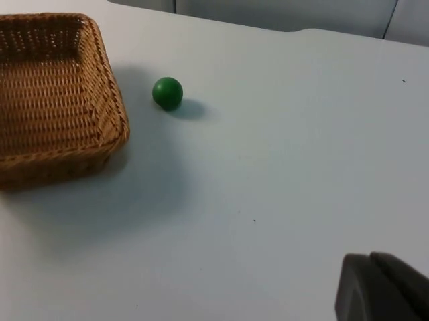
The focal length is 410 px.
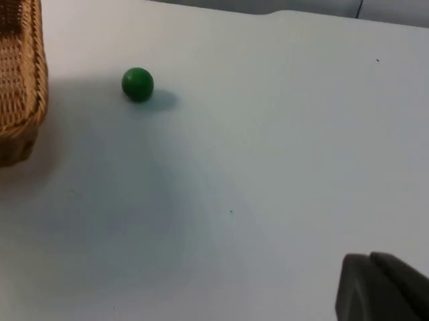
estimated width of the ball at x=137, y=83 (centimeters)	4.2
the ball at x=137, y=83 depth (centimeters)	53.6
